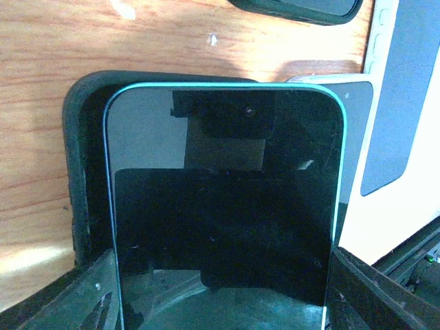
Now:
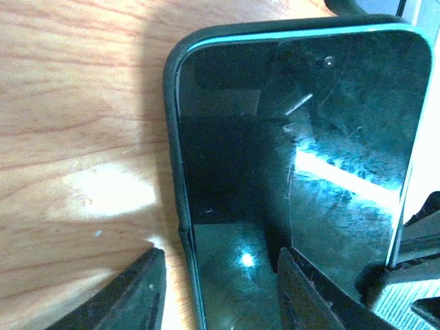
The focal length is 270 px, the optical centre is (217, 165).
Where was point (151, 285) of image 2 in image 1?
on the gripper
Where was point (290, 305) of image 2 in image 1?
on the gripper
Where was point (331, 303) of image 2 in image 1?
on the gripper
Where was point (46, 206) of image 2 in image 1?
out of view
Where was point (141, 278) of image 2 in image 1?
on the gripper
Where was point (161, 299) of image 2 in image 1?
on the gripper
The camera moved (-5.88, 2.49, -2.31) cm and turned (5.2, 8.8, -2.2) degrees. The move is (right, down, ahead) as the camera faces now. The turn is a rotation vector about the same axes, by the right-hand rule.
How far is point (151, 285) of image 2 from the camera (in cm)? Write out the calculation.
In image 1: it moves with the camera, so can't triangulate
Estimated depth ~ 7.8 cm
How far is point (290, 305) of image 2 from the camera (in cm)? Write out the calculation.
In image 1: it moves with the camera, so can't triangulate
Estimated depth ~ 8.0 cm
